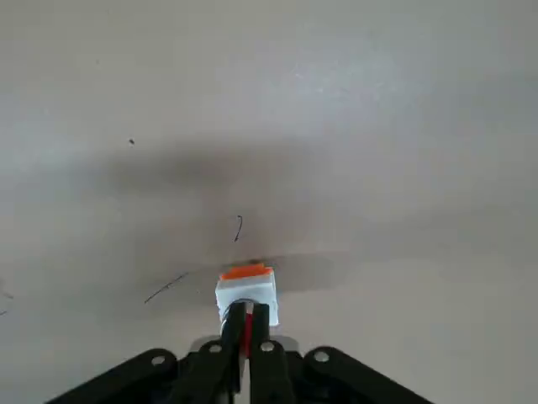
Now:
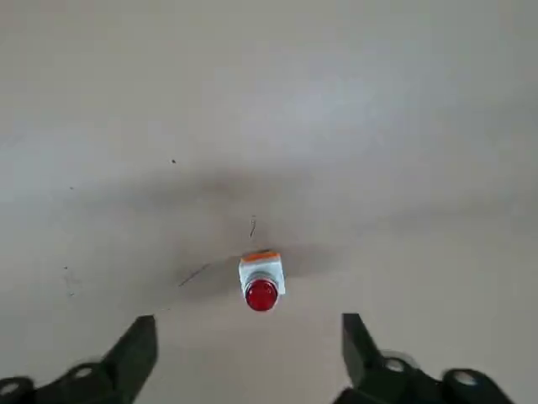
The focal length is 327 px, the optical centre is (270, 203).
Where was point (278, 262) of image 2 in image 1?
[270, 281]
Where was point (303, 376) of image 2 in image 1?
out of view
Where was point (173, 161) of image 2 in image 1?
[131, 141]
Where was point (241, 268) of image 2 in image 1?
[220, 289]
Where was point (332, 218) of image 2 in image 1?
[342, 219]
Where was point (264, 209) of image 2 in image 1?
[253, 206]
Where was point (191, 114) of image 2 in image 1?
[153, 76]
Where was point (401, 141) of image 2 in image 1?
[438, 119]
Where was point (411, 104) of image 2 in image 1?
[455, 68]
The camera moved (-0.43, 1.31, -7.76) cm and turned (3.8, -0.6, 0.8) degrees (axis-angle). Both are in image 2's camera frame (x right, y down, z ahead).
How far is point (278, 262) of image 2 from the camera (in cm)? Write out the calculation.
Same point in image 1: (270, 281)
Lens distortion: small
With the camera's turn undone = (270, 281) rotated by (-3.8, 0.6, -0.8) degrees = (275, 304)
Shift in y = 304 - 262 = 42 px
Pixels from centre = 304 - 203 = 101 px
Depth = (focal length * move down - pixels from centre * move ahead) / shift = (327 * 1.31 - 101 * (-7.76)) / 42 = (428.37 - (-783.76)) / 42 = 1212.13 / 42 = 28.9 cm
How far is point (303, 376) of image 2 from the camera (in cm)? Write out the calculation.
Same point in image 1: out of view, so can't triangulate
Depth ~ 34.8 cm
